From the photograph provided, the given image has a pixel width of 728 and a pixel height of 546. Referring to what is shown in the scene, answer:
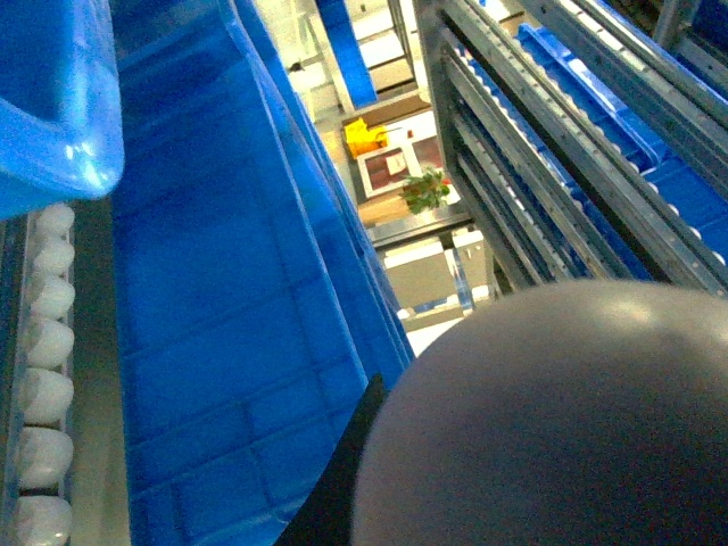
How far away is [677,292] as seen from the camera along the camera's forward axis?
0.231 feet

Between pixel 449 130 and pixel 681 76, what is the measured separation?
831mm

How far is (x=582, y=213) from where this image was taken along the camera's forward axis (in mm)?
720

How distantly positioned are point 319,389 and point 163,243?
184 millimetres

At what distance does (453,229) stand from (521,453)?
1.260 meters

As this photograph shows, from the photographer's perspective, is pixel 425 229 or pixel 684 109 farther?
pixel 425 229

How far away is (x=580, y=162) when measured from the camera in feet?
1.949

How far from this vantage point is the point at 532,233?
36.40 inches

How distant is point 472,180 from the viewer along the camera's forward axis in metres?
1.220

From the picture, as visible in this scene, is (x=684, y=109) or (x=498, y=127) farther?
(x=498, y=127)

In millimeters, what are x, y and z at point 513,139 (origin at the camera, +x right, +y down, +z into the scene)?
(257, -275, 850)

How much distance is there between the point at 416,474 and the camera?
0.217 ft

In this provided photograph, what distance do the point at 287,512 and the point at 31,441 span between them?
0.142 m

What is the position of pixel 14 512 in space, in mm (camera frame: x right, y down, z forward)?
(-177, 111, 224)

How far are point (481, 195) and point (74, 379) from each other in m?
1.048

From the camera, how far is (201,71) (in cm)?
44.5

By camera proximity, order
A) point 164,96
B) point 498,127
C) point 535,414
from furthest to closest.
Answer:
1. point 498,127
2. point 164,96
3. point 535,414

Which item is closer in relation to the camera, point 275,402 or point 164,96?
point 275,402

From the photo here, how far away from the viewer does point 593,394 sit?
0.062 m

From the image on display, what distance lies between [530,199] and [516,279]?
0.244m

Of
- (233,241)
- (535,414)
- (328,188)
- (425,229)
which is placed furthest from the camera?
(425,229)

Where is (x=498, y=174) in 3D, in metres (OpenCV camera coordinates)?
(0.272, -0.247, 1.008)

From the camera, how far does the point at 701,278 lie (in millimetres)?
462
